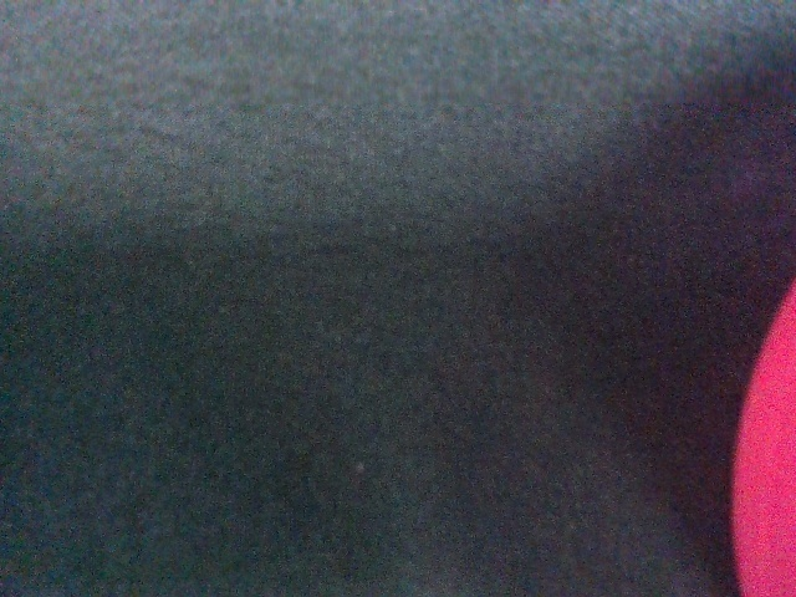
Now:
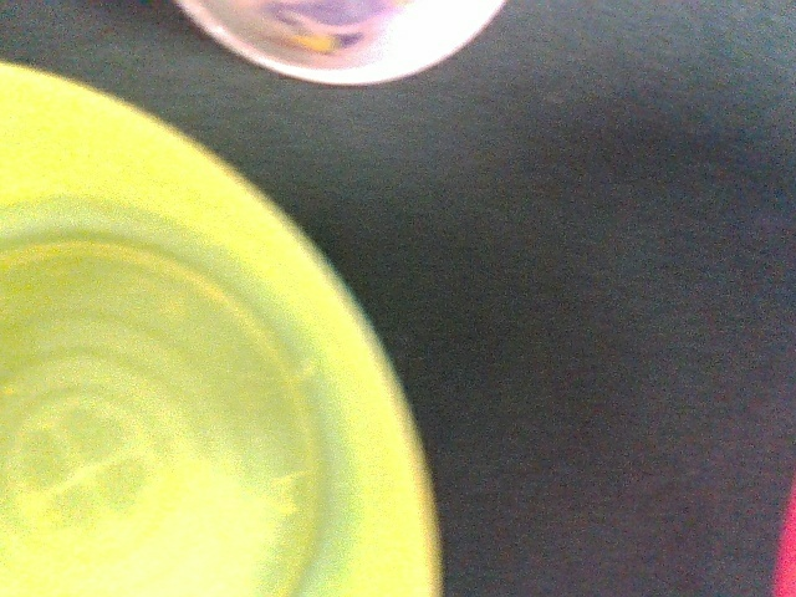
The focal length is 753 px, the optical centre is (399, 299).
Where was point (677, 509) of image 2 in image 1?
[356, 521]
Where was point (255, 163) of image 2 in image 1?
out of view
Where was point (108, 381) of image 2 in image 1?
out of view
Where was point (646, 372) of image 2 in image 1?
[283, 329]
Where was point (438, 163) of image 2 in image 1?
out of view
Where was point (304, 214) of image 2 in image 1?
out of view
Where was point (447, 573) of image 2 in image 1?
out of view
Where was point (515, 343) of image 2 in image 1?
[87, 316]
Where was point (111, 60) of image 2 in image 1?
out of view
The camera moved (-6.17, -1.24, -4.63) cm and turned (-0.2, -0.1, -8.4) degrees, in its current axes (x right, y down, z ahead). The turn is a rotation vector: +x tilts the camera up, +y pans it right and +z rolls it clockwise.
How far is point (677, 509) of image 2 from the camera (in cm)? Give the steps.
In image 1: (356, 521)
Lens distortion: small
Without the rotation = (356, 521) rotated by (0.2, 0.1, 8.4) degrees = (326, 510)
Parallax in x = 326 − 677 = -351 px
Pixels from centre = 326 − 399 = -73 px
Depth = (focal length × move right − pixels from centre × move ahead) ÷ parallax = (753 × (-6.17) − (-73) × (-4.63)) ÷ (-351) = (-4646.01 − 337.99) ÷ (-351) = -4984 ÷ (-351) = 14.2 cm
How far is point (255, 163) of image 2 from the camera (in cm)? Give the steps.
In image 1: out of view, so can't triangulate
Estimated depth ≈ 14.4 cm
